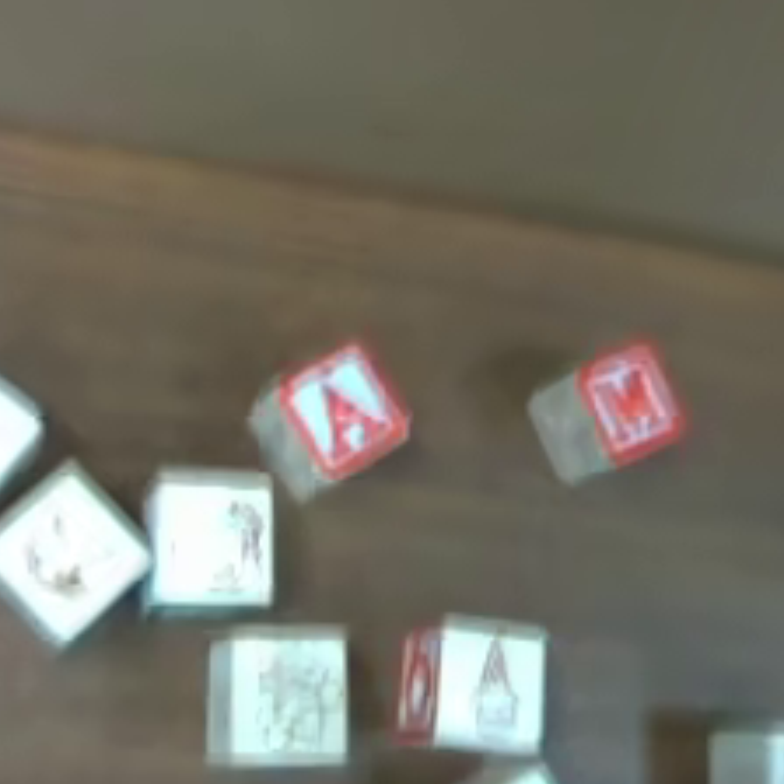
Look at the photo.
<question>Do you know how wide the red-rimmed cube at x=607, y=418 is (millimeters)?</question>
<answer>43 millimeters</answer>
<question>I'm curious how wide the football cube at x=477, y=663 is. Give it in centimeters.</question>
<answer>3.7 centimeters</answer>
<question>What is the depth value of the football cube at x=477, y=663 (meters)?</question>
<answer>0.299 meters</answer>
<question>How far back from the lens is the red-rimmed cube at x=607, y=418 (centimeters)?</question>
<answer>33.7 centimeters</answer>
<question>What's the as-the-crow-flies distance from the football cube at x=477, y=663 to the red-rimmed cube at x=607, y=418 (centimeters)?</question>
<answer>8.3 centimeters</answer>
